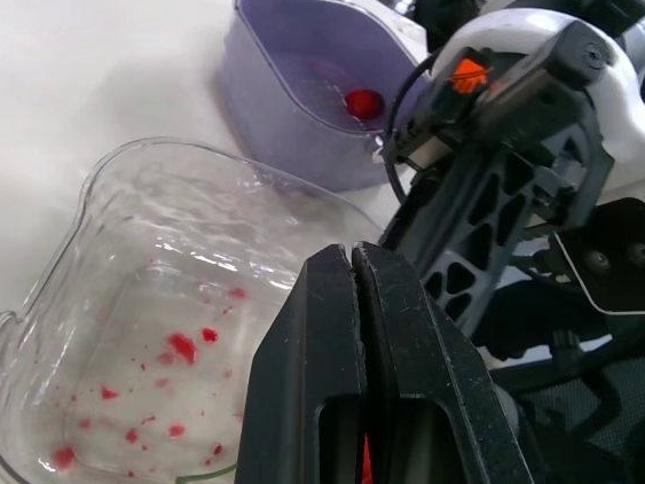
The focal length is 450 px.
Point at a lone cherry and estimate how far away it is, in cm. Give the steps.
Location: (363, 102)
Edges: (345, 106), (383, 106)
Apparent span = 383 − 345 = 38 px
Actual span ≈ 3.3 cm
Distance = focal length × actual span ÷ apparent span = 450 × 3.3 ÷ 38 = 39.1 cm
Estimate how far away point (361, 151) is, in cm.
30.4
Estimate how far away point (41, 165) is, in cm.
25.4
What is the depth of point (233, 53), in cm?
31.1
